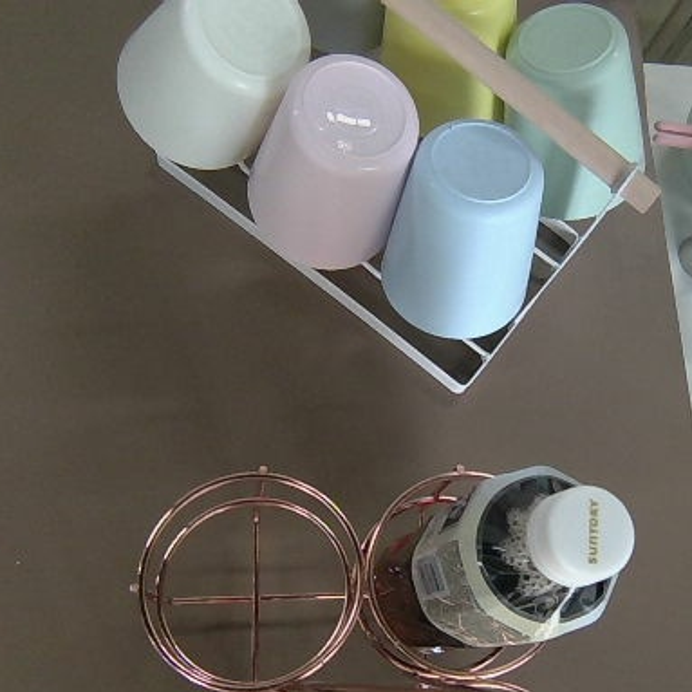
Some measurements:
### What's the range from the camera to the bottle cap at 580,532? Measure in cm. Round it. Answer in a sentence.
From where the picture was taken, the bottle cap at 580,532 is about 29 cm away.

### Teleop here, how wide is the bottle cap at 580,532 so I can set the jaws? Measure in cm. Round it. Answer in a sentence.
A gripper closing on the bottle cap at 580,532 needs an opening of about 4 cm.

